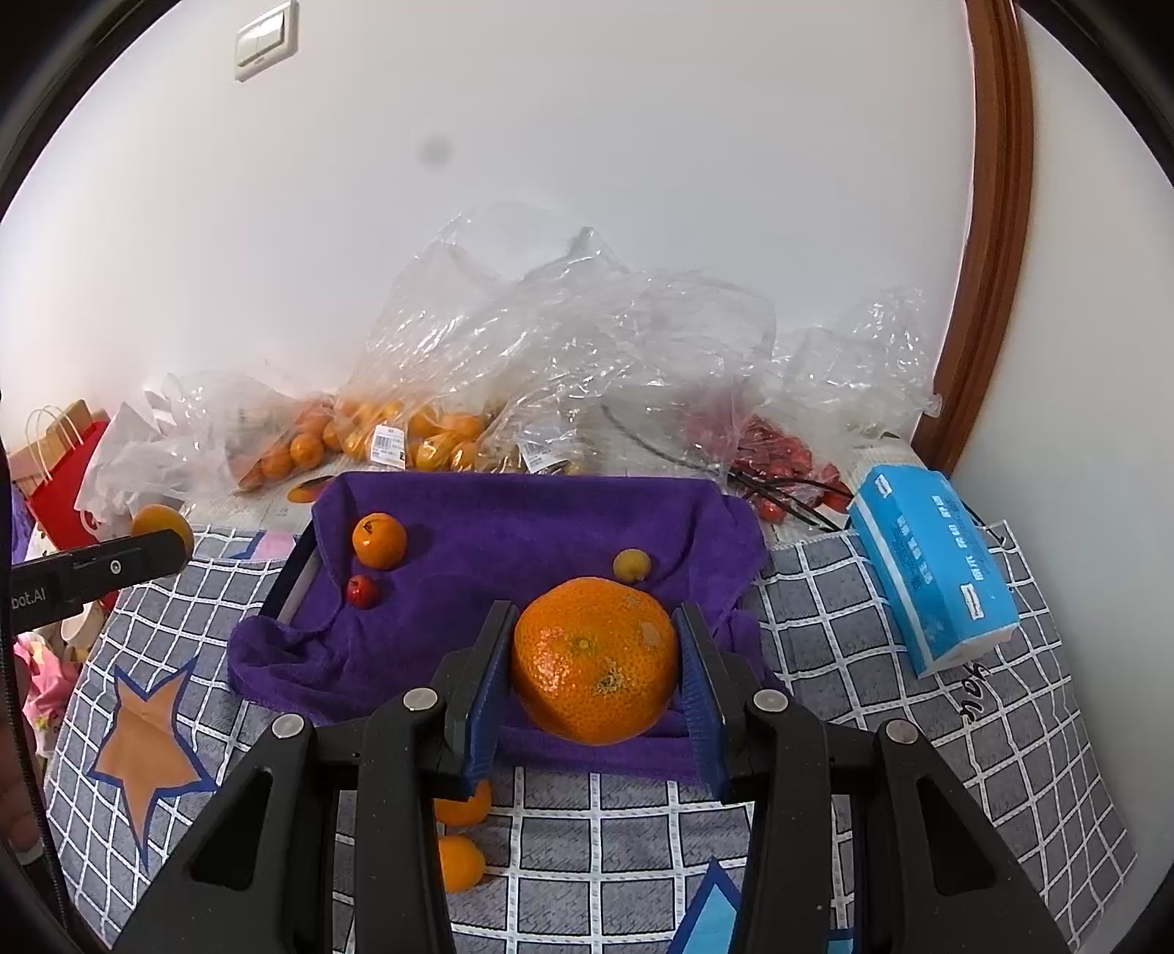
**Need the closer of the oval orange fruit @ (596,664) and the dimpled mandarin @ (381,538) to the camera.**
the oval orange fruit

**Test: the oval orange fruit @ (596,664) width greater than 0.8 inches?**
yep

